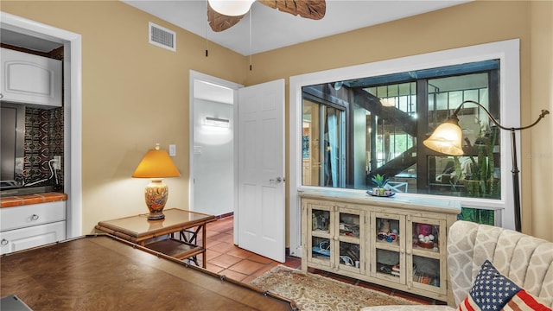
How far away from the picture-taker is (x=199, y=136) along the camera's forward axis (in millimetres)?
5035

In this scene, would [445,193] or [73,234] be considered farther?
[445,193]

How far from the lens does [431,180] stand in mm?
2807

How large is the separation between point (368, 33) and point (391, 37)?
0.25 meters

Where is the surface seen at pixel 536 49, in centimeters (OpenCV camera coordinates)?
(187, -76, 203)

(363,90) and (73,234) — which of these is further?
(363,90)

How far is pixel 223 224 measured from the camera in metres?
4.97

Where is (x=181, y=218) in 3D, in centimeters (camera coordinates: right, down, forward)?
(-85, 56, 254)

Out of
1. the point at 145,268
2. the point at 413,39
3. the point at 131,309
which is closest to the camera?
the point at 131,309

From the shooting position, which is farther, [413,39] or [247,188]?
[247,188]

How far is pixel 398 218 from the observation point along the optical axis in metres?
2.46

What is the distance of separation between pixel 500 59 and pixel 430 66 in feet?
1.69

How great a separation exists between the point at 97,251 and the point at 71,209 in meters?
1.04

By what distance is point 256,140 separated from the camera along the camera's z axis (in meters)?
3.51

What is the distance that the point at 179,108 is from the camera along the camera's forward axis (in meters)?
3.03

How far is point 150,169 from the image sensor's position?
2.40m

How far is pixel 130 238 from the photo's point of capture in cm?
209

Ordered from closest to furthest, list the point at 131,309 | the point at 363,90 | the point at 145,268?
the point at 131,309
the point at 145,268
the point at 363,90

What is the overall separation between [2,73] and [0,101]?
13.5 inches

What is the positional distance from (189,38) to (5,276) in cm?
263

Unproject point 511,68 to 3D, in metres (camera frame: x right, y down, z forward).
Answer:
(1.90, -0.70, 2.28)

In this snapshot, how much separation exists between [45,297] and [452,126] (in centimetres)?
231

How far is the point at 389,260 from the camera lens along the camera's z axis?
100 inches
